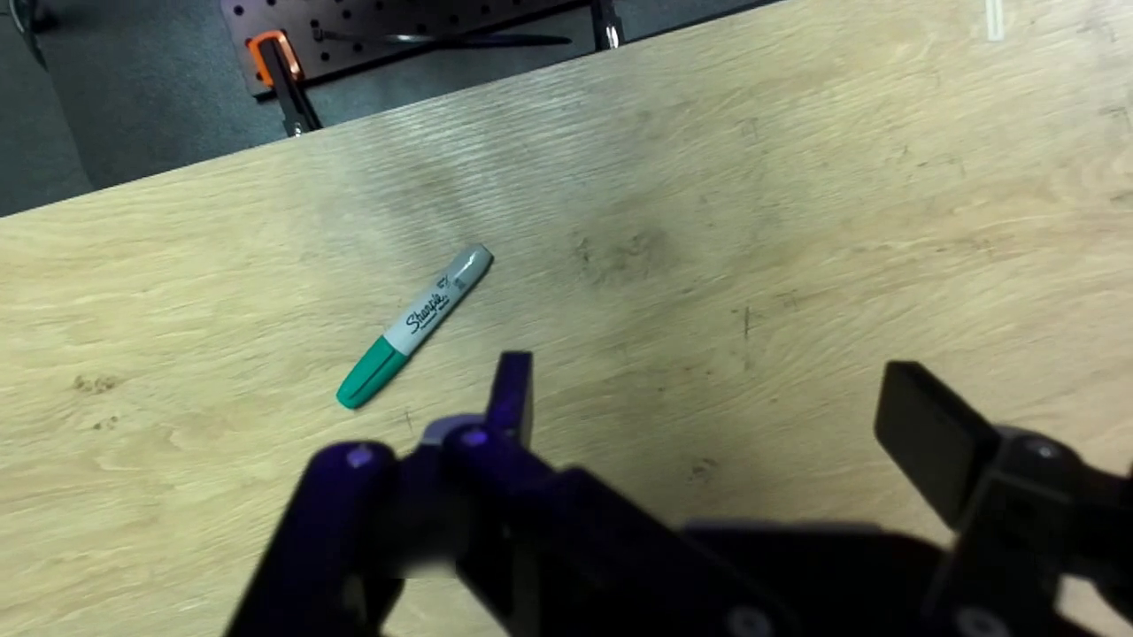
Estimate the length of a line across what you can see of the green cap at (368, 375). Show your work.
True size: about 5.2 cm
Edges: (342, 404), (394, 348)
Apparent size = sqrt((394 - 342)^2 + (404 - 348)^2) = 76 px
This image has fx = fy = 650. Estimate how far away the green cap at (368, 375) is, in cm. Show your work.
Distance = focal length * true size / apparent size = 650 * 5.2 / 76 = 44.5 cm
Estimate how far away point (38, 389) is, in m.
0.43
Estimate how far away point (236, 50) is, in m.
0.49
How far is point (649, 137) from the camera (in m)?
0.44
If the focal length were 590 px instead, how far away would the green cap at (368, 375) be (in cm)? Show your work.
Distance = focal length * true size / apparent size = 590 * 5.2 / 76 = 40.4 cm
